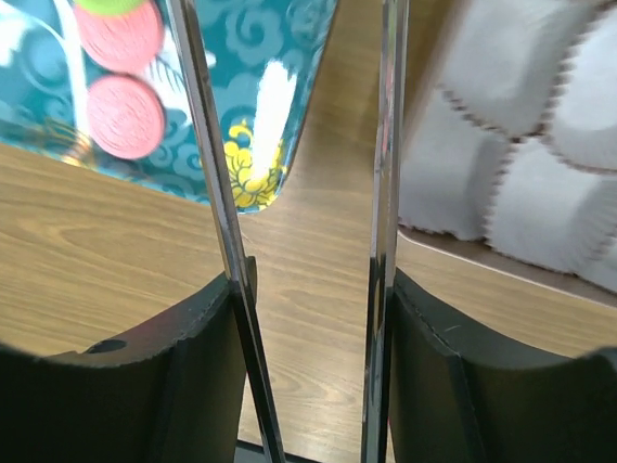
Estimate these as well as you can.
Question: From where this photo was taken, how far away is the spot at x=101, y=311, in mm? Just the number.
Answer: 302

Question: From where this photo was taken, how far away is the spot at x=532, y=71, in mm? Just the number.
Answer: 195

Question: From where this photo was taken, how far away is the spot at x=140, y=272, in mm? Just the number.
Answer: 285

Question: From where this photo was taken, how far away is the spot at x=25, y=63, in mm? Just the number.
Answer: 232

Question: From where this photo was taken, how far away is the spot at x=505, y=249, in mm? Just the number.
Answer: 222

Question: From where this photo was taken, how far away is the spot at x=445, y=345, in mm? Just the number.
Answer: 71

